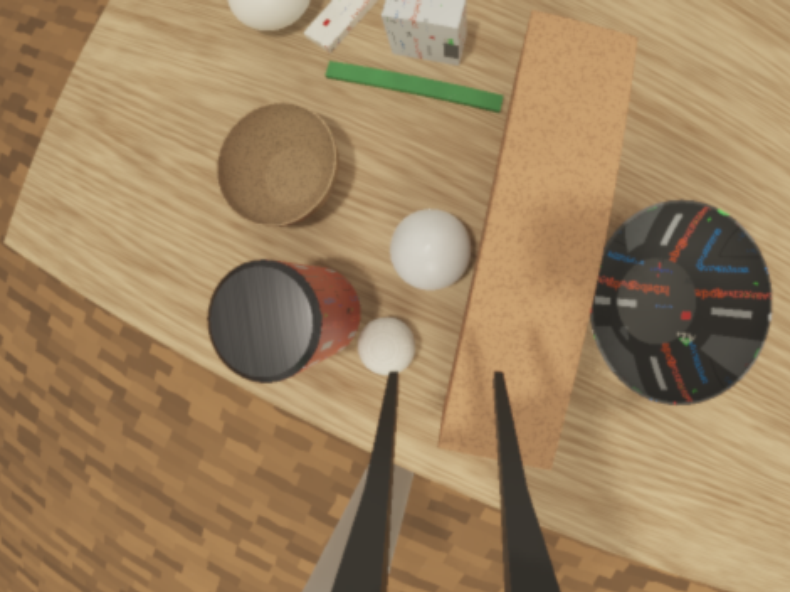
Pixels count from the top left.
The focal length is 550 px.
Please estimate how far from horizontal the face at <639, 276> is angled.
about 1 deg
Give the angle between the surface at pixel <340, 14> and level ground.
about 1 deg
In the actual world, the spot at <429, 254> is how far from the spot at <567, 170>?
about 10.1 cm
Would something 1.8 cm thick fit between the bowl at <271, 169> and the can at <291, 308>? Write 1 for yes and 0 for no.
1
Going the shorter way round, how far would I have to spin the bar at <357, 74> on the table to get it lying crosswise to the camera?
about 14 deg
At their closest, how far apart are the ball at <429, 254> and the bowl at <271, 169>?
about 5.1 cm
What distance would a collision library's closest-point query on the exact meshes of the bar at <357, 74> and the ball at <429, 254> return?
about 8.7 cm
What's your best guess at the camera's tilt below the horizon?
about 83 deg
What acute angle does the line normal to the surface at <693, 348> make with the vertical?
about 54 deg
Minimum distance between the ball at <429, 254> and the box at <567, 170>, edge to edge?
about 0.4 cm
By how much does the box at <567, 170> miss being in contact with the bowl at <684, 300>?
about 0.6 cm
